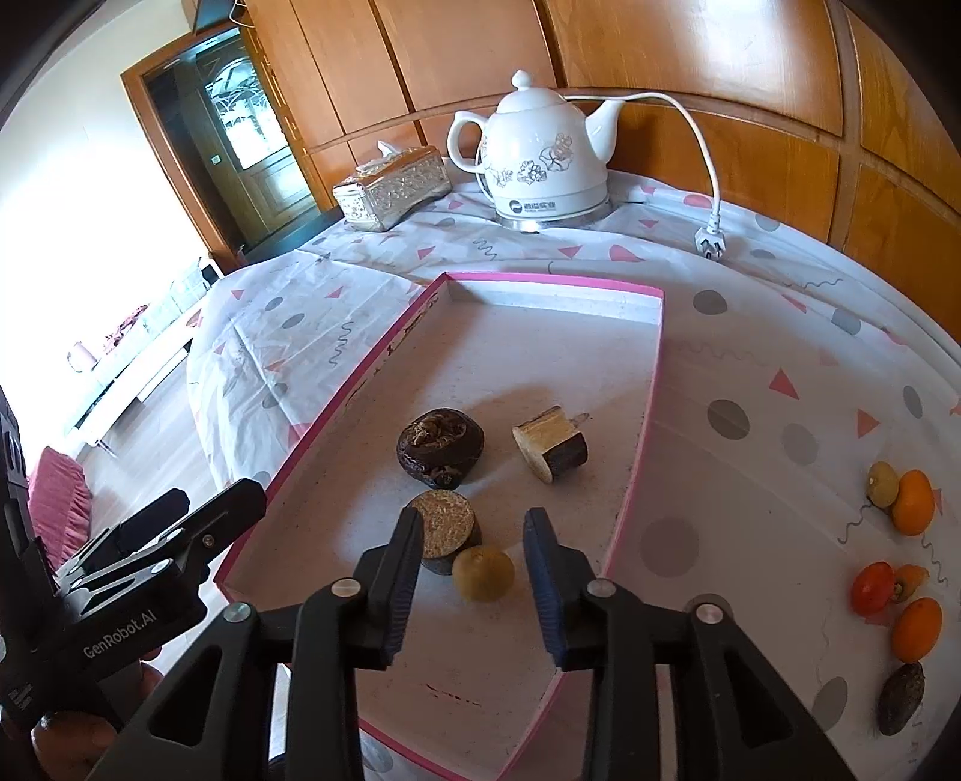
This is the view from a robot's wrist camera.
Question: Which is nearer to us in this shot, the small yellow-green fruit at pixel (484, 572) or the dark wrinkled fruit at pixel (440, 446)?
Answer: The small yellow-green fruit.

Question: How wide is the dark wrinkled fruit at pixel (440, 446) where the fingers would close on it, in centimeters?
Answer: 4.3 cm.

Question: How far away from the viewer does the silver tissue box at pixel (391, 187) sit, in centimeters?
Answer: 48.2 cm.

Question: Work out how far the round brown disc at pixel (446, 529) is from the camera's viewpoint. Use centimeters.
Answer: 15.7 cm.

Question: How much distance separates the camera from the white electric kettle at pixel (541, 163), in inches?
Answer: 12.3 in.

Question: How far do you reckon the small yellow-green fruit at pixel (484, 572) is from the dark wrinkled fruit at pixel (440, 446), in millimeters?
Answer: 71 mm.

